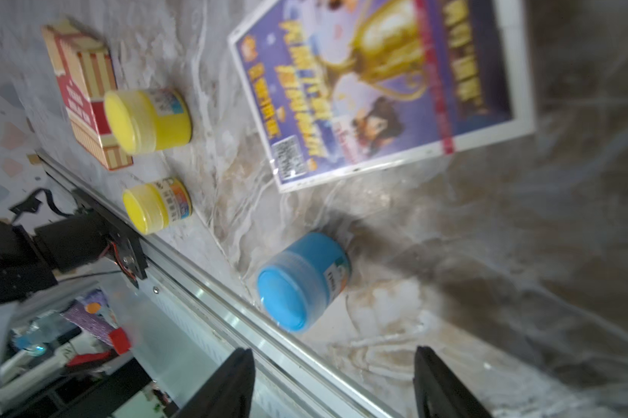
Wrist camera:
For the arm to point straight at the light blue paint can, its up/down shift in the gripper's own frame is 18 mm up.
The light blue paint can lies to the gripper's left.
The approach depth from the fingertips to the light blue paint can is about 23 mm.
